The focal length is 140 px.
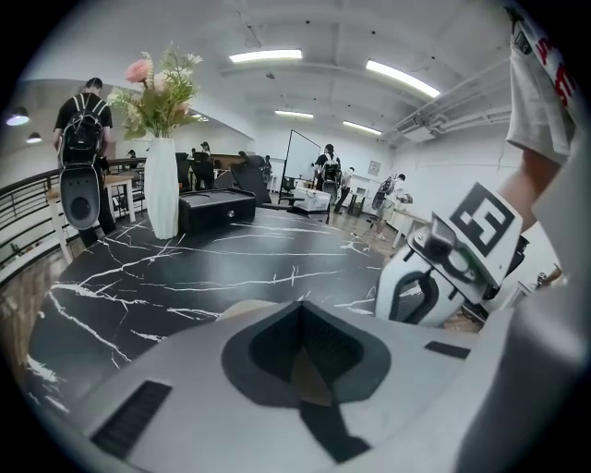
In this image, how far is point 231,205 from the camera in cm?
36.5

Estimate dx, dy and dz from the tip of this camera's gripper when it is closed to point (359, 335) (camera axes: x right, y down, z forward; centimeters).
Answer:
(2.2, -0.4, -5.4)

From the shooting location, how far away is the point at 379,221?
10.212 feet

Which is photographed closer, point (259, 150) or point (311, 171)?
point (311, 171)

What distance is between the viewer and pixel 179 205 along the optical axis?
26.2 centimetres

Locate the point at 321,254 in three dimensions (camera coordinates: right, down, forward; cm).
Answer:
(5.8, 4.8, 33.4)

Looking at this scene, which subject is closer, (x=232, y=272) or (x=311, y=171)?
(x=232, y=272)

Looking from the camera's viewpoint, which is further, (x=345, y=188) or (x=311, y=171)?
(x=345, y=188)

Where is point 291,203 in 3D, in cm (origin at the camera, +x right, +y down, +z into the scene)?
(-7.9, -36.8, 160.4)

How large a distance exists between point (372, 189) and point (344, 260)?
5.710m

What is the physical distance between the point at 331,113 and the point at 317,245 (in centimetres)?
524.0

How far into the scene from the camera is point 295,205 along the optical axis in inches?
68.28

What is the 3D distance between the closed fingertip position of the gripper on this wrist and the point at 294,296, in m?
0.099

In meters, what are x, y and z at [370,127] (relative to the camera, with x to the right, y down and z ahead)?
(2.425, -3.586, 3.665)

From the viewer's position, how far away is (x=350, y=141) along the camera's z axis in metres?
4.405

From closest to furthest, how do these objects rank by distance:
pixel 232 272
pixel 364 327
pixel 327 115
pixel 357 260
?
pixel 364 327 < pixel 232 272 < pixel 357 260 < pixel 327 115

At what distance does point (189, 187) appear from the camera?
89.60 inches

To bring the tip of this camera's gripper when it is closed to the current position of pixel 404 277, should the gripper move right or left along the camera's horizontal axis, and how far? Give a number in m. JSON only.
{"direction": "right", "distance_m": 0.104}

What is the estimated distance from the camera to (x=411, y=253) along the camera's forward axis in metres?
0.128

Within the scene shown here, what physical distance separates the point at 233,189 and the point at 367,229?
12.335 feet

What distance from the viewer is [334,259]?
327 mm

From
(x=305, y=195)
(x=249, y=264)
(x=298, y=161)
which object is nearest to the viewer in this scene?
(x=249, y=264)

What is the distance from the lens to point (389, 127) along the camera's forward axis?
3.356 metres

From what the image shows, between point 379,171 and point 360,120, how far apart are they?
203.8 cm

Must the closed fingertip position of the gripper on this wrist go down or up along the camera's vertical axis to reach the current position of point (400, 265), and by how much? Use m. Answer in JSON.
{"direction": "up", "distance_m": 0.020}

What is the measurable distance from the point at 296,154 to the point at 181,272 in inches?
114.01

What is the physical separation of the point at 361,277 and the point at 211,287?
0.919 feet
